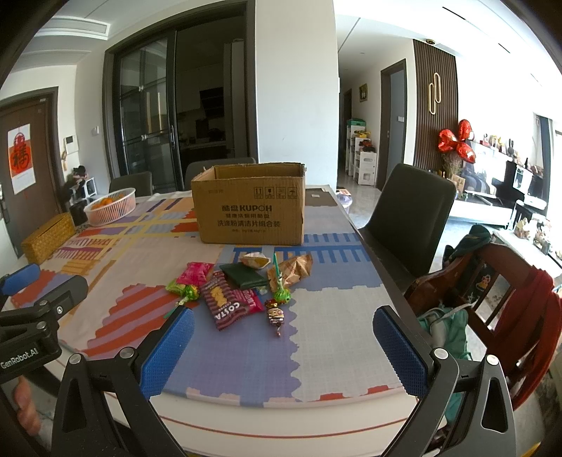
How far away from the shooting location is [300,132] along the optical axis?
141.8 cm

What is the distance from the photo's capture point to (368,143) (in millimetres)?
3379

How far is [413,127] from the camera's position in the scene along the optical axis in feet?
6.464

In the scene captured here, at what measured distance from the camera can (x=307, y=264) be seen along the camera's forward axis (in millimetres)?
348

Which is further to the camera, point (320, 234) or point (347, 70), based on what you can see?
point (347, 70)

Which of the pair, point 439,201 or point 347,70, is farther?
point 347,70

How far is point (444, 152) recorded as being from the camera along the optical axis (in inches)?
75.02

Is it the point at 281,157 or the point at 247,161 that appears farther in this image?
the point at 281,157

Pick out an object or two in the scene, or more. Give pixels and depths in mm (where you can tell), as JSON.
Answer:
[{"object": "dark green pack", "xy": [246, 276], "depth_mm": 337}, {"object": "open cardboard box", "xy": [250, 207], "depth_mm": 418}, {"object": "maroon Costa biscuit pack", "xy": [227, 302], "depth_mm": 285}, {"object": "pink packet", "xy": [195, 273], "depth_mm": 343}, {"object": "woven tissue box", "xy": [47, 239]}, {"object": "small wrapped candy", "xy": [275, 315], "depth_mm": 277}]

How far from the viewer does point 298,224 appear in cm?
42.9

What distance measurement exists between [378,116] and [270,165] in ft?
11.425

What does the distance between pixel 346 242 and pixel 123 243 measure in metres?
0.588

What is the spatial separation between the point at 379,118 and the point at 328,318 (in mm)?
3707

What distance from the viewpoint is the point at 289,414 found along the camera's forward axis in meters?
0.171

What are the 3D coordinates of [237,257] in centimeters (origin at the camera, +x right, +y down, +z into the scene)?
(-9.4, 3.0, 42.9)

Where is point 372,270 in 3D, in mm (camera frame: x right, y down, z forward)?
(164, 52, 379)

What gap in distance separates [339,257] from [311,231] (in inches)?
4.79

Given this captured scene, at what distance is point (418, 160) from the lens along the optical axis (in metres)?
2.099
